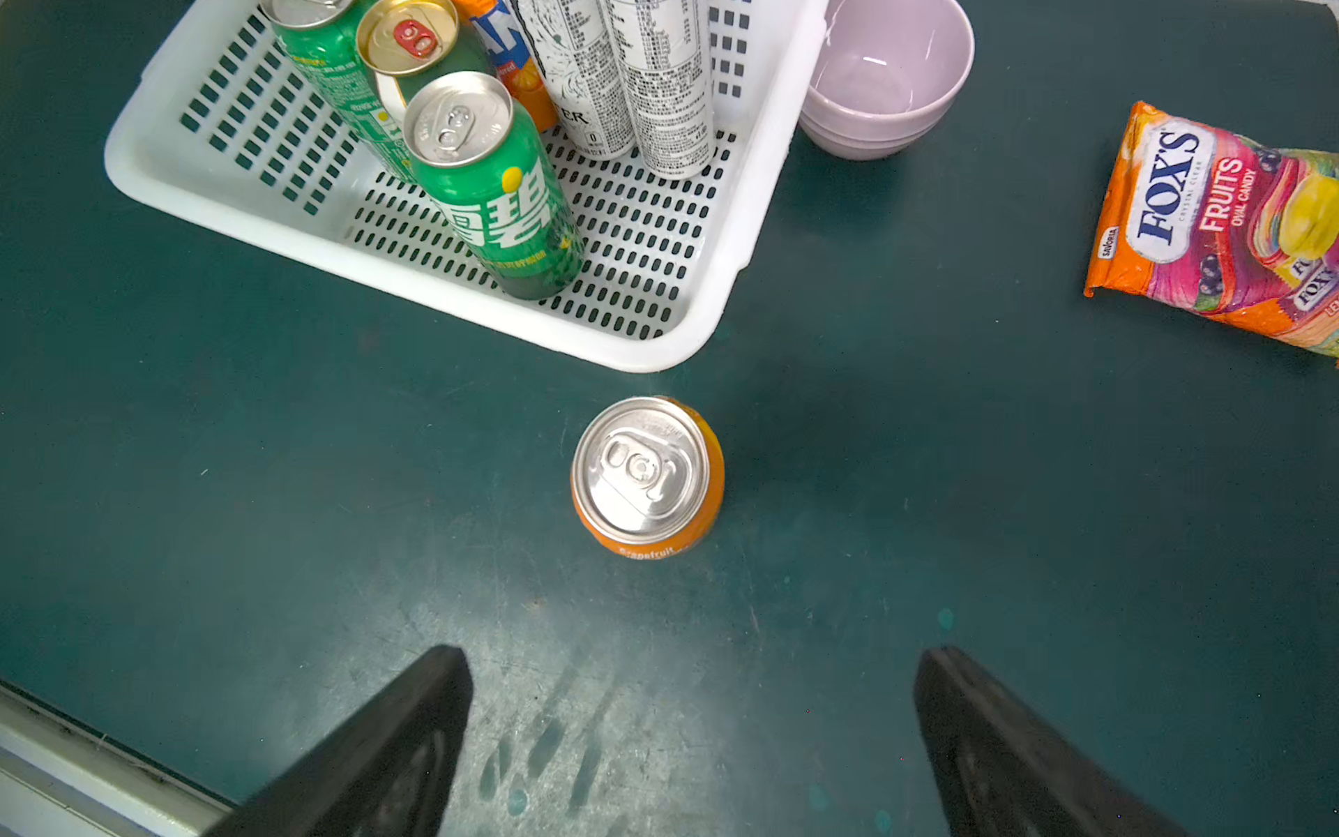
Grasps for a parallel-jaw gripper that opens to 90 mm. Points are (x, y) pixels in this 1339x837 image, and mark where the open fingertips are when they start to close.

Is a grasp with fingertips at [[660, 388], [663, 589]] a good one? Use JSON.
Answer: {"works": true}

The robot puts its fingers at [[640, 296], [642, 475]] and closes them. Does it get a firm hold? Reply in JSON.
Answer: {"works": false, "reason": "finger_hits_object"}

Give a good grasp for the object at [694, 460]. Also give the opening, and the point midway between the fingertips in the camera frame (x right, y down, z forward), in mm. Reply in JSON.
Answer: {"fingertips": [[583, 550], [725, 419]], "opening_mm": 85, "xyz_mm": [-12, 32, 215]}

